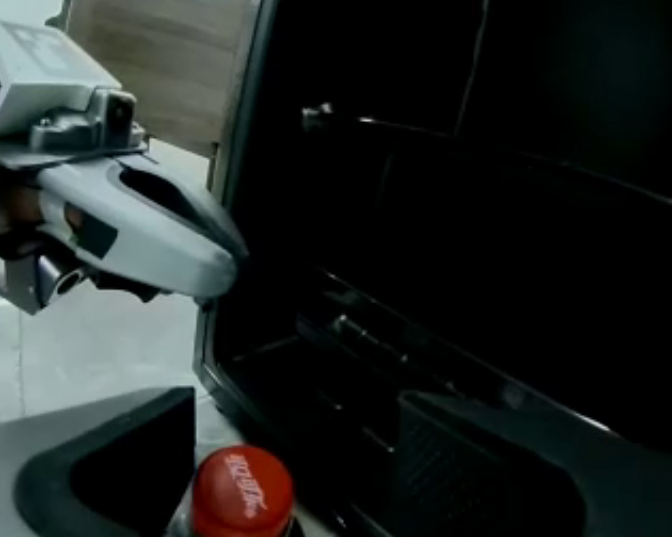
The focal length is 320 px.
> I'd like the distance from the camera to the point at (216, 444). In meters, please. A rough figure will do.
0.28 m
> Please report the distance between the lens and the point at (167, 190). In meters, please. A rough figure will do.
0.16 m
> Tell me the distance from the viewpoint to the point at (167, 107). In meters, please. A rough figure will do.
0.68 m
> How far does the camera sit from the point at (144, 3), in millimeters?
507 mm
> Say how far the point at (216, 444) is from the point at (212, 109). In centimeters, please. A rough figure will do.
82 cm
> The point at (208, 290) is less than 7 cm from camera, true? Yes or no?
No
